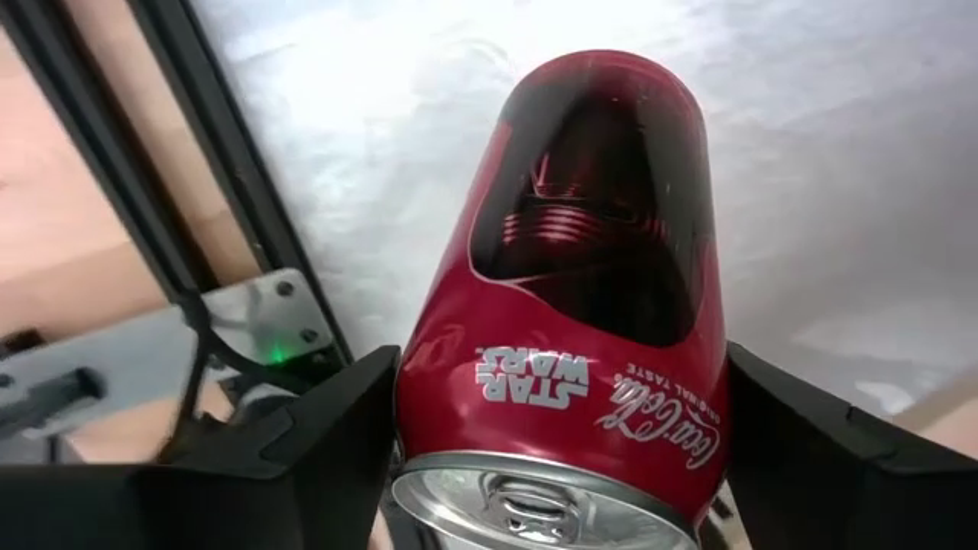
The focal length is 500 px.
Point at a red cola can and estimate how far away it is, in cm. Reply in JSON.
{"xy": [566, 422], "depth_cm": 7.4}
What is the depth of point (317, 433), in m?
0.069
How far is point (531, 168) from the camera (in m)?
0.104
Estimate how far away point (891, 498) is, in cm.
5.6
